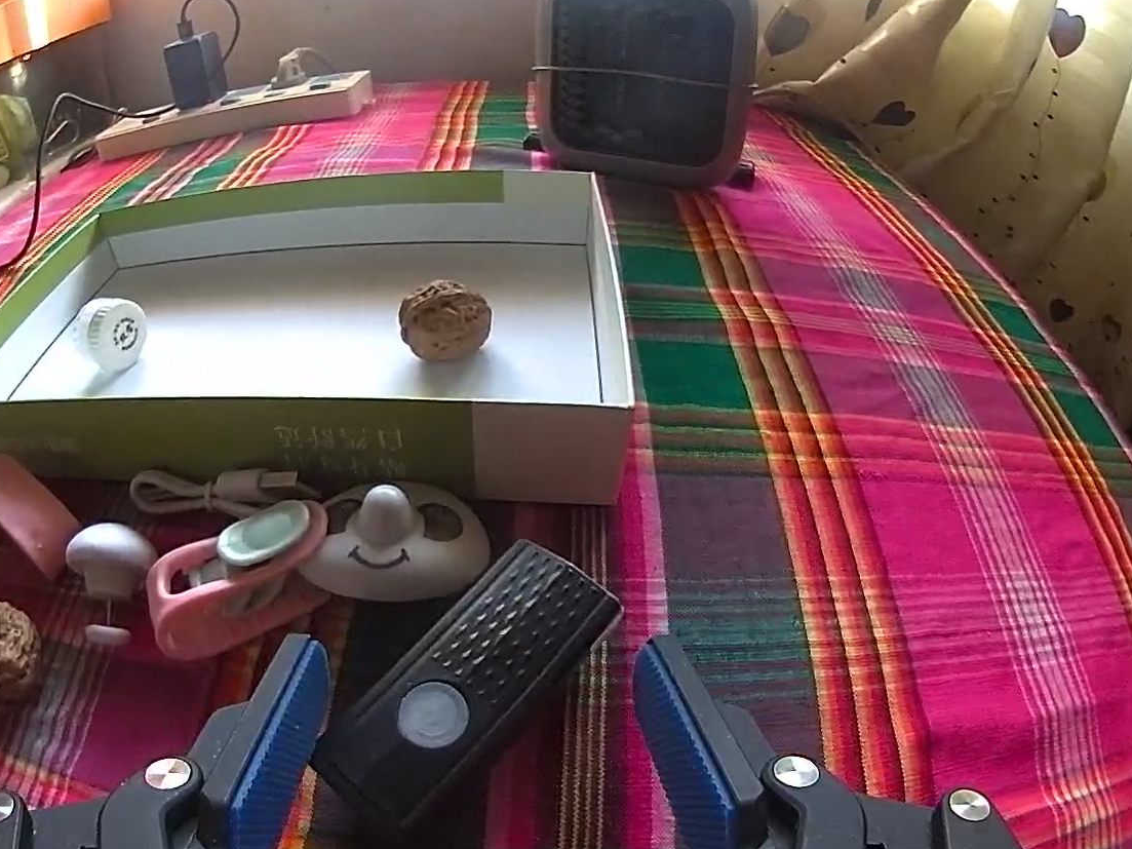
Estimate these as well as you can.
Q: In which direction, rightward or leftward from the camera, would a sideways sweep of the pink clip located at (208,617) bring it into contact with the walnut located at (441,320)?
(a) leftward (b) rightward
A: b
Q: If the pink clip were pushed toward the left edge of the photo, would it get horizontally farther from the walnut?
(a) no (b) yes
A: b
Q: Rotate this image 180 degrees: would the walnut then appear higher than the pink clip?
(a) no (b) yes
A: a
Q: Using top-left origin pixel coordinates, which of the walnut or the pink clip has the maximum vertical coordinate?
(a) the pink clip (b) the walnut
A: a
